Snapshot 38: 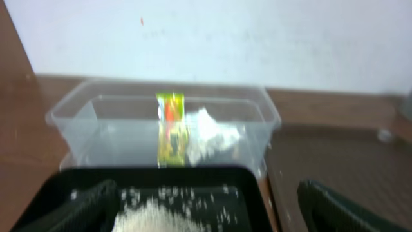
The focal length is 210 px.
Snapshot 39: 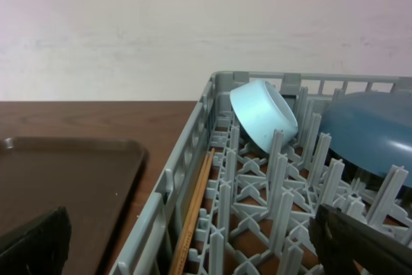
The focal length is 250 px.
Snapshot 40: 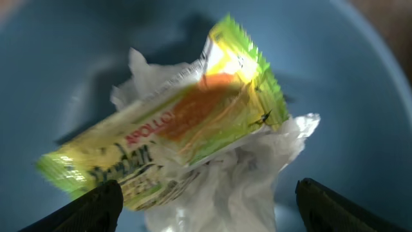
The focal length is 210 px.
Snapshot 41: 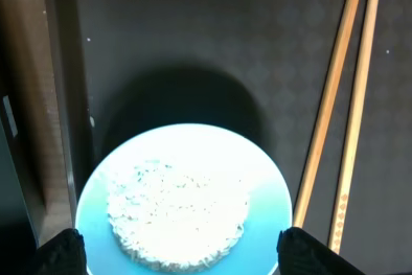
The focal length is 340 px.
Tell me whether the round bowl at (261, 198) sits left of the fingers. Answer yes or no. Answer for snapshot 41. No
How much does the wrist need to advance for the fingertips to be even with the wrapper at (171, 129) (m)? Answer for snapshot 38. 0.170
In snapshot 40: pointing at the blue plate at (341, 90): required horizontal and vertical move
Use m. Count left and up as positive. [-0.059, 0.042]
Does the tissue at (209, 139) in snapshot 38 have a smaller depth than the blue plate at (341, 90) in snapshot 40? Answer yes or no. No
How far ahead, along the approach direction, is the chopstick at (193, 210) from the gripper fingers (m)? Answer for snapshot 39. 0.153
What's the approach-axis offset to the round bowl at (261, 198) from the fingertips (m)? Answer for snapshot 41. 0.102
